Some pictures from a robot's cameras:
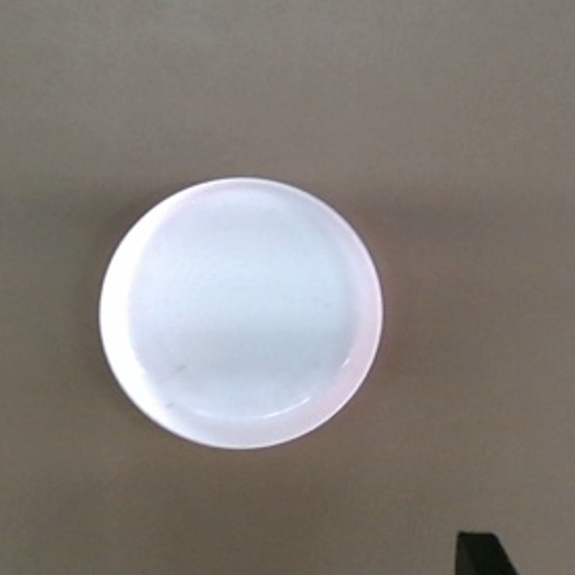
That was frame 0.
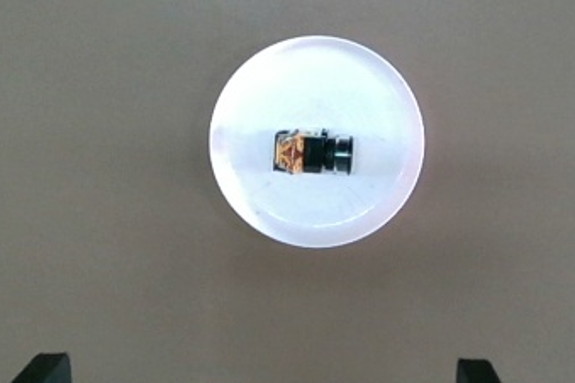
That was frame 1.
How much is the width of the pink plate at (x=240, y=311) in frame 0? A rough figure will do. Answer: 19 cm
